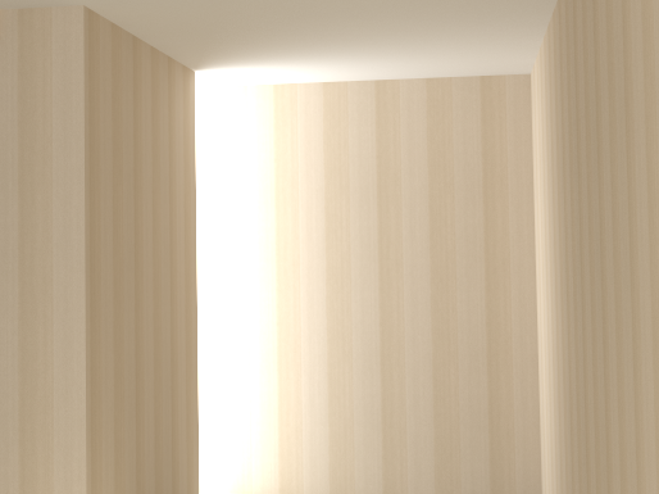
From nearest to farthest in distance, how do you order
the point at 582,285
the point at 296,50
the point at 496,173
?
the point at 582,285 → the point at 296,50 → the point at 496,173

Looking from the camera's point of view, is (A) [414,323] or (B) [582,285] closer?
(B) [582,285]

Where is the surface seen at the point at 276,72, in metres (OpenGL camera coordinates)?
(-0.30, 1.00, -6.47)

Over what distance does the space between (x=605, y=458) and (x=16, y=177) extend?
8.27 feet

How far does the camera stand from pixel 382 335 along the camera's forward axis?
6891 mm

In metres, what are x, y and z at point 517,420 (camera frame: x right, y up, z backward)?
(1.09, -1.00, -6.80)

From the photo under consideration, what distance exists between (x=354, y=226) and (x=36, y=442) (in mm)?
2861

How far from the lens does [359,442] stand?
691 centimetres

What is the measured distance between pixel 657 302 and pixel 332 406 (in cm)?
468

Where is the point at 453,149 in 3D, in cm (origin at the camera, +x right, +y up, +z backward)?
(74, 58, -683)

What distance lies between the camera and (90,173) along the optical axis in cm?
457

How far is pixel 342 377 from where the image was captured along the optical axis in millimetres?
6920

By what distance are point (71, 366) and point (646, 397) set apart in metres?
2.61

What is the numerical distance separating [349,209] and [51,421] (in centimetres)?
283

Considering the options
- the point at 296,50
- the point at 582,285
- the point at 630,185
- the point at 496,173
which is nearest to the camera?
the point at 630,185

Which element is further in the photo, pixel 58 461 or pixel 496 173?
pixel 496 173

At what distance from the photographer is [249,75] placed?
21.5 feet

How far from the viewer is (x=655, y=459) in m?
2.46

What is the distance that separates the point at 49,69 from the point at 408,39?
1.82 m

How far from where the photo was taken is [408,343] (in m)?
6.87

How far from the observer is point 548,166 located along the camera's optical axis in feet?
18.0

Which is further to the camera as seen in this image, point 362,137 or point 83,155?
point 362,137

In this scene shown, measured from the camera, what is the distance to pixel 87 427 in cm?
453
